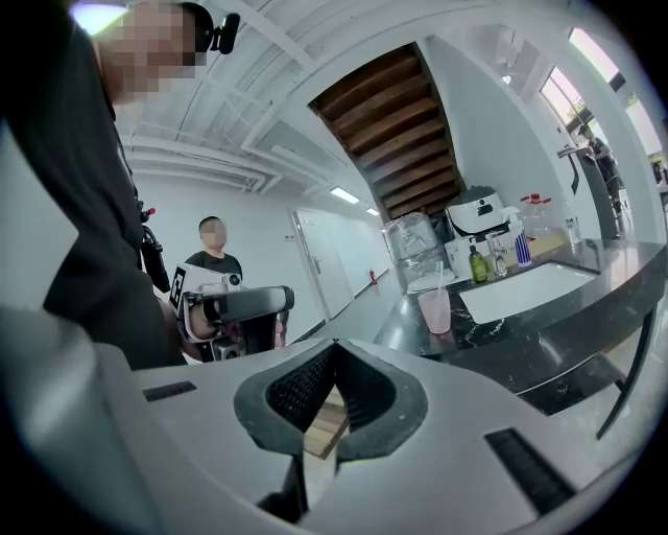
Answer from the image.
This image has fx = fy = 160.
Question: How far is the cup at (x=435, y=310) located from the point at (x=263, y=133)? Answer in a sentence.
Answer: The distance of the cup at (x=435, y=310) from the point at (x=263, y=133) is about 2.03m.

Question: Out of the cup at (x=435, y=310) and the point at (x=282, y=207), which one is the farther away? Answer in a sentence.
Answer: Between the cup at (x=435, y=310) and the point at (x=282, y=207), the one lying at greater depth is the point at (x=282, y=207).

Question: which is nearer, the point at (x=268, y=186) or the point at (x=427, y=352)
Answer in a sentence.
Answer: Comparing the point at (x=268, y=186) with the point at (x=427, y=352), the nearer to the camera is the point at (x=427, y=352).

